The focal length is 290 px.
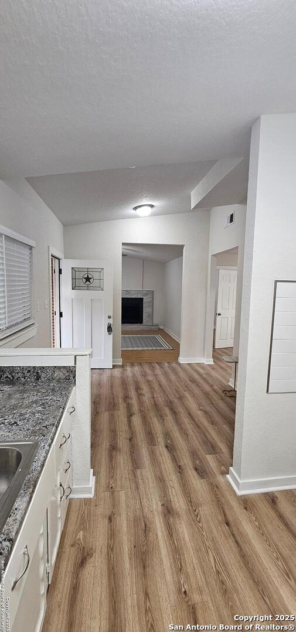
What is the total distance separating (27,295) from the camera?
2787 millimetres

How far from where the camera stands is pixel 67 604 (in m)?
1.30

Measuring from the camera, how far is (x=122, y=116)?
160 cm

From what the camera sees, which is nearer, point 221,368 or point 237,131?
point 237,131

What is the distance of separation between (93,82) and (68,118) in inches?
12.8

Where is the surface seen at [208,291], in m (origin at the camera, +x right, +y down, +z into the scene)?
(1.10, -0.44, 5.28)

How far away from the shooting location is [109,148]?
6.54 ft

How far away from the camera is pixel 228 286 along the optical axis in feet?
21.8

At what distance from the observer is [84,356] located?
1.81 m

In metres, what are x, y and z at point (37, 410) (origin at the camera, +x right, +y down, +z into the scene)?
(-0.55, 0.47, 1.46)

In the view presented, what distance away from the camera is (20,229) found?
2.57 meters

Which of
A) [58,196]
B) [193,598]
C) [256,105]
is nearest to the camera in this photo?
[193,598]

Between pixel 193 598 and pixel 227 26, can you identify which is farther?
pixel 193 598

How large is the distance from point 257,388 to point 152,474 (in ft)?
3.34

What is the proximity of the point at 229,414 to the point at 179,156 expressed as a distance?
8.58 feet

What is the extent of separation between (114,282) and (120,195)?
73.7 inches

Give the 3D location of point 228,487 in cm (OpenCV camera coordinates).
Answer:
(57, 122, 210)

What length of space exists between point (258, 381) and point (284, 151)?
149 centimetres

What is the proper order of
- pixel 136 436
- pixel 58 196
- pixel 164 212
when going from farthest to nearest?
pixel 164 212, pixel 58 196, pixel 136 436

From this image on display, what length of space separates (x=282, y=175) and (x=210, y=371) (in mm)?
3528

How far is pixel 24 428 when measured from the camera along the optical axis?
1274 mm

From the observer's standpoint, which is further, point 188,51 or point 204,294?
point 204,294

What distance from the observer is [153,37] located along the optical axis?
1.08 meters
